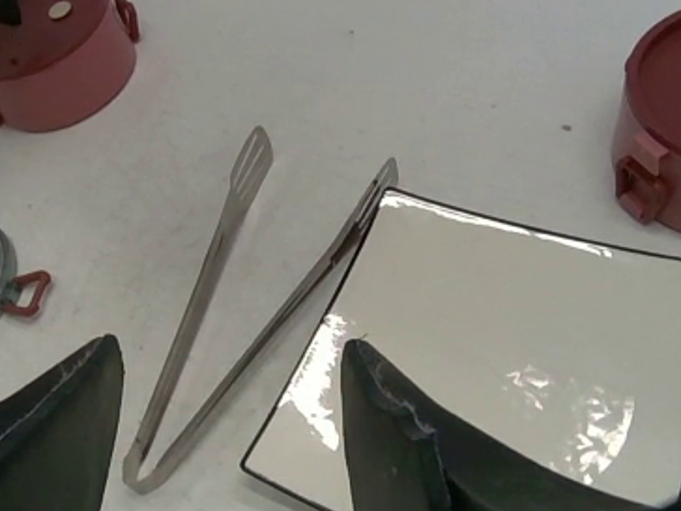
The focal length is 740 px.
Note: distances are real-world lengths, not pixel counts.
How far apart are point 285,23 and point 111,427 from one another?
0.581m

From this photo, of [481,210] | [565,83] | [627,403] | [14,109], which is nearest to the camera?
[627,403]

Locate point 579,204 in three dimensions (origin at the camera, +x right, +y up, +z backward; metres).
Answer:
(0.156, 0.033, -0.502)

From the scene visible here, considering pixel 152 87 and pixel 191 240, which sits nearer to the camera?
pixel 191 240

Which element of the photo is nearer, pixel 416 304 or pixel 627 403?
pixel 627 403

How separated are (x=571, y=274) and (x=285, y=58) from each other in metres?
0.317

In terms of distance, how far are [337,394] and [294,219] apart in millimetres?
150

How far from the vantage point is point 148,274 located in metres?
0.529

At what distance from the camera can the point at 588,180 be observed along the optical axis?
0.511m

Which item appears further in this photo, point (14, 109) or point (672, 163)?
point (14, 109)

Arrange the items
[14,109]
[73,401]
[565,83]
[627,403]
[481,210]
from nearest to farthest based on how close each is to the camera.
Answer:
[73,401]
[627,403]
[481,210]
[565,83]
[14,109]

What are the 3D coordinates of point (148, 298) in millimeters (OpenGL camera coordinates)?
(-138, -31, -516)

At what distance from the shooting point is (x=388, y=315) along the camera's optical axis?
462 millimetres

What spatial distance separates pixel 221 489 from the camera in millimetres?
428

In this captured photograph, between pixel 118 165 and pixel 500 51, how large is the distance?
0.321 metres

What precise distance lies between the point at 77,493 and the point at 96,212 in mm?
491

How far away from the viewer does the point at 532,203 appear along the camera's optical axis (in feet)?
1.671

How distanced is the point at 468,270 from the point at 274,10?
34.6 centimetres

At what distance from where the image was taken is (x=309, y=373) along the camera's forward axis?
17.48 inches

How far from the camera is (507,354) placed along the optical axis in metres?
0.437

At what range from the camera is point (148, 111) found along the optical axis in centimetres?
63.0

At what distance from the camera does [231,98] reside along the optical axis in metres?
0.621

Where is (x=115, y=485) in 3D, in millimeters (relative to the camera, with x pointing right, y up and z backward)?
(-140, -143, -439)
